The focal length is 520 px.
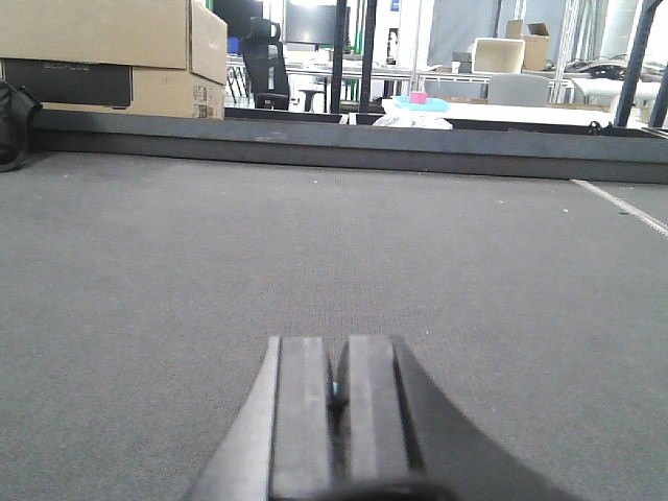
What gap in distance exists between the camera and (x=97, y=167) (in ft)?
2.960

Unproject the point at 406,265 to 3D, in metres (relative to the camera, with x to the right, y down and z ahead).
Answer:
(0.078, 0.035, 0.550)

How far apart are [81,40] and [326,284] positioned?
29.66 inches

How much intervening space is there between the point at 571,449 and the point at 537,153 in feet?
2.514

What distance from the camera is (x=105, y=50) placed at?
37.56 inches

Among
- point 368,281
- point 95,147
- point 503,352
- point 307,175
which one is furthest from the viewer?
point 95,147

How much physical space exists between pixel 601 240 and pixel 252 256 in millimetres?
432

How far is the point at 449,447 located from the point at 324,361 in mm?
32

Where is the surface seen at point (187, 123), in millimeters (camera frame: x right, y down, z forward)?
(-274, -206, 974)

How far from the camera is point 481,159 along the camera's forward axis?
3.227 ft

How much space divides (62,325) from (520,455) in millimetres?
340

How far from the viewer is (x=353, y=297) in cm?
47.4

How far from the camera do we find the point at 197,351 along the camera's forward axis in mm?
379

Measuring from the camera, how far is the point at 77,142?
39.38 inches

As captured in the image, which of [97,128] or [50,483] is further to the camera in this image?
[97,128]

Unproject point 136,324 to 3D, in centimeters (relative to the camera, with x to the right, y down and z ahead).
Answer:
(-15.5, 7.2, 41.0)

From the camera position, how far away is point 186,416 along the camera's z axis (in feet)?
1.027

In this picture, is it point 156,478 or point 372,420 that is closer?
point 372,420

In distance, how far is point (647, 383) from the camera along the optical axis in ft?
1.215

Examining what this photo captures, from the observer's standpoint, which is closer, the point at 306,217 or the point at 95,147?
the point at 306,217

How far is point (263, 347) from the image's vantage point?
39.0cm

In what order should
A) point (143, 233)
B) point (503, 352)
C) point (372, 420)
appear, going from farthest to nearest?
point (143, 233) > point (503, 352) > point (372, 420)

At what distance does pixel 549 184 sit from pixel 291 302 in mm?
644
